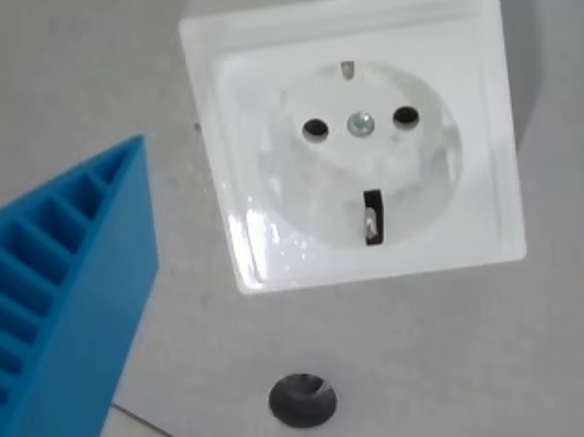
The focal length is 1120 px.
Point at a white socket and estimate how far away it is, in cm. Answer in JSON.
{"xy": [349, 67], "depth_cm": 21.7}
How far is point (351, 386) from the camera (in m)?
0.301
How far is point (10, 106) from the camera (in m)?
0.270
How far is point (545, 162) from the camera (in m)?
0.273
